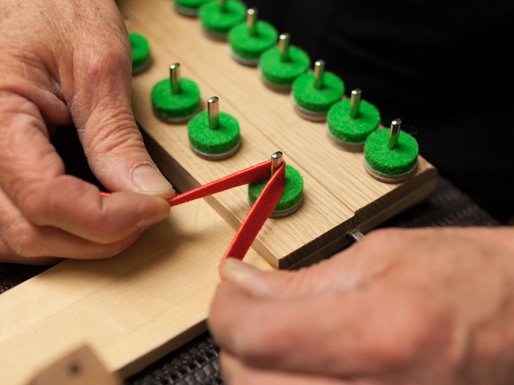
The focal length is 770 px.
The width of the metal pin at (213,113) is 0.5 cm.
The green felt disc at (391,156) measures 2.2 cm across.
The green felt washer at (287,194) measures 2.2 cm across.
